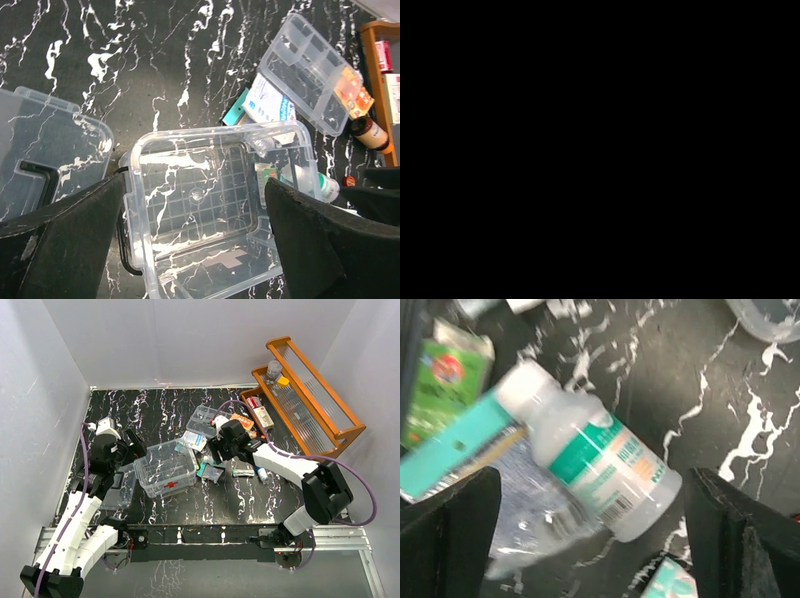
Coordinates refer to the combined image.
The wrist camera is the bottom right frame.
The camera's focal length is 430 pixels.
[request] Could you estimate how far the white bottle near column 592, row 460 is from the camera?
[reply] 197 millimeters
[request] How far does the point at column 425, row 420 lie from the point of view of this shot?
[reply] 226 millimeters
[request] At what distance from the camera does the point at column 731, row 426 appear?
[reply] 233 millimeters
